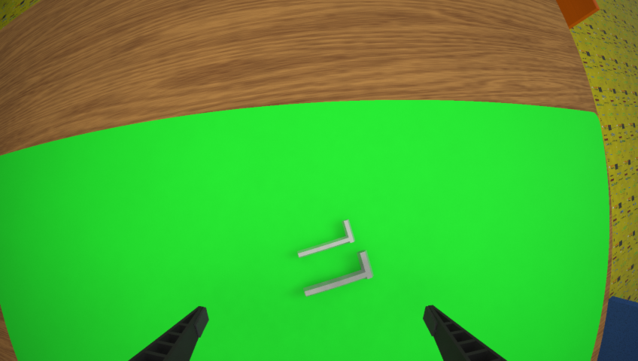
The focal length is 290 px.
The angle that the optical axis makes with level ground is 85 degrees.
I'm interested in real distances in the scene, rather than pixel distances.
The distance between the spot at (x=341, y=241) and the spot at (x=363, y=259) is 18 millimetres.
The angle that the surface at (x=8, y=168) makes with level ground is 0 degrees.
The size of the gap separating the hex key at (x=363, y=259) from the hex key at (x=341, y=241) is 8 millimetres.
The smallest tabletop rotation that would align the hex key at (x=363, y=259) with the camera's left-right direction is 17 degrees.
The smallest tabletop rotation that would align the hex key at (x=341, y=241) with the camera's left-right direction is 17 degrees.
